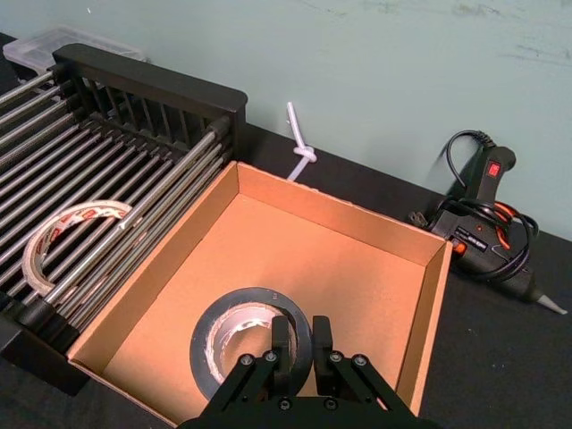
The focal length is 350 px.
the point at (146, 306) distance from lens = 0.266 m
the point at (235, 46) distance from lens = 0.371 m
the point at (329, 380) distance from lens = 0.151 m
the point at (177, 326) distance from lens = 0.261 m
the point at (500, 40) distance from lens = 0.257 m
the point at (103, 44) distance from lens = 0.444 m
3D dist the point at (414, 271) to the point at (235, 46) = 0.289 m
